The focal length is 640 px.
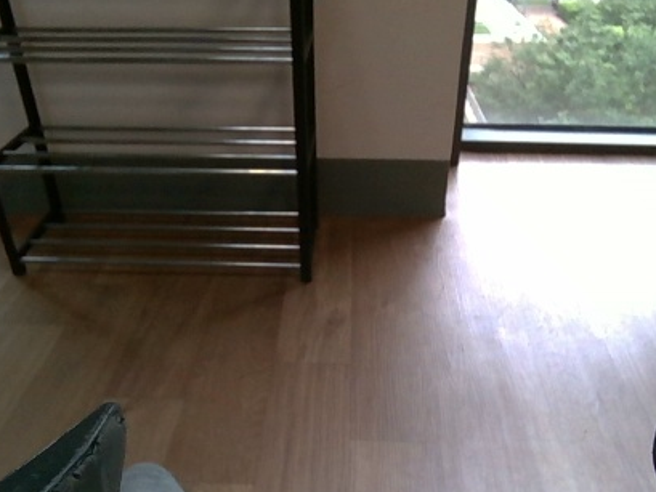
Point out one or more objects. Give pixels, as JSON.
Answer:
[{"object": "black rack", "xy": [146, 133]}]

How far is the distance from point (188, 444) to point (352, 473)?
19.7cm

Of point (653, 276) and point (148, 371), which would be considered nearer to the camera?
point (148, 371)

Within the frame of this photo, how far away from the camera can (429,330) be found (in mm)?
940

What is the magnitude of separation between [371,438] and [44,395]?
427 millimetres

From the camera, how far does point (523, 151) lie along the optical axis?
1.58 m

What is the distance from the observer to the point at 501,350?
0.90 meters

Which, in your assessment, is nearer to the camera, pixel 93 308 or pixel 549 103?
pixel 93 308

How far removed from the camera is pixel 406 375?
2.786ft

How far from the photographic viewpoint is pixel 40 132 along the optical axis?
3.893ft

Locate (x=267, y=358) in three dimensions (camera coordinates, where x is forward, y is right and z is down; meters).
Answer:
(0.885, -0.084, 0.157)

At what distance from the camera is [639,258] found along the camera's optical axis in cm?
113.4

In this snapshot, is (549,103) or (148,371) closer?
(148,371)

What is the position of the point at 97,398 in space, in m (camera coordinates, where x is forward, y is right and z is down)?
(0.815, -0.297, 0.196)

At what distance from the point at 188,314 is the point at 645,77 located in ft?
4.20

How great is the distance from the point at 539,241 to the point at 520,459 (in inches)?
21.96

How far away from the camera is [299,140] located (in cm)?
97.4

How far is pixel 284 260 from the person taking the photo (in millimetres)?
1125
